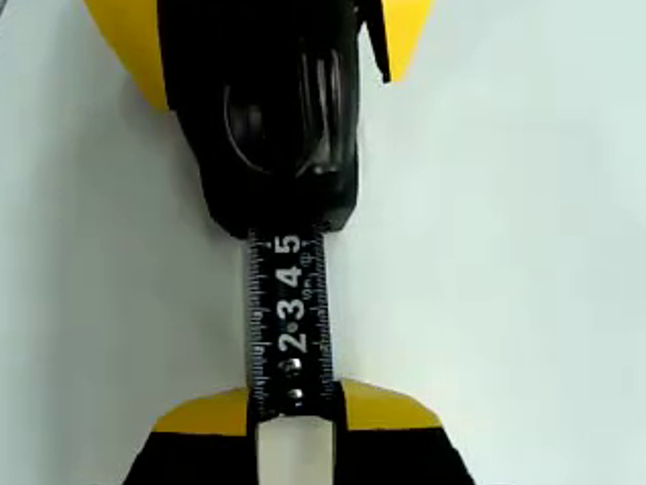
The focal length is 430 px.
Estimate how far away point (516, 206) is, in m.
0.14
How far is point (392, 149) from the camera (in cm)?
15.2
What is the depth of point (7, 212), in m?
0.15
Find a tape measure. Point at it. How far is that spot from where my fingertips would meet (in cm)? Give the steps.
Where the fingertips would meet: at (315, 382), depth ≈ 12.5 cm
Tape measure: at (288, 325), depth ≈ 11.9 cm
Ahead = object depth − fingertip depth = 11.9 − 12.5 = -0.6 cm
Right of the fingertips ≈ -0.8 cm
Down from the fingertips ≈ -2.2 cm
Distance = √(ahead² + right² + down²) = √((-0.6)² + (-0.8)² + (-2.2)²) = 2.4 cm
